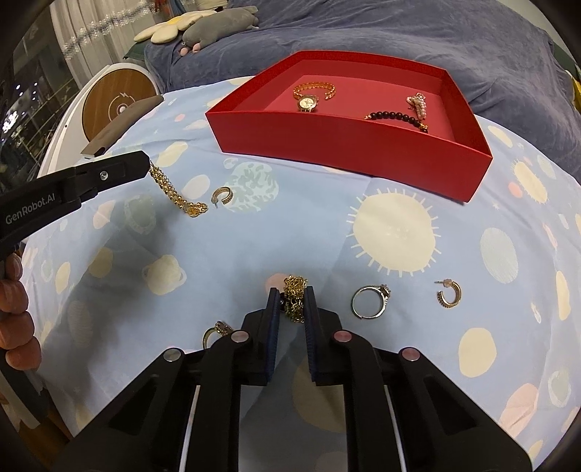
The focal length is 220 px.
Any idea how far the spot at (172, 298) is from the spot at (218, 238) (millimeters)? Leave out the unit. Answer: 55
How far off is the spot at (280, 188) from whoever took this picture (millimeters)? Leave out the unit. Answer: 172
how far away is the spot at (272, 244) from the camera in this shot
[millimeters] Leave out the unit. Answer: 149
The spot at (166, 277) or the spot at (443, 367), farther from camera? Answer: spot at (166, 277)
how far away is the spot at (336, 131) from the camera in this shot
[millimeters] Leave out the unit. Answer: 144
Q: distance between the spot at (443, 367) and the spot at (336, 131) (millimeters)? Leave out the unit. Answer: 169
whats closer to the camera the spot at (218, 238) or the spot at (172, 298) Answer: spot at (172, 298)
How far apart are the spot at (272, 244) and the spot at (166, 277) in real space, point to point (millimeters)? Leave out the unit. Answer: 85
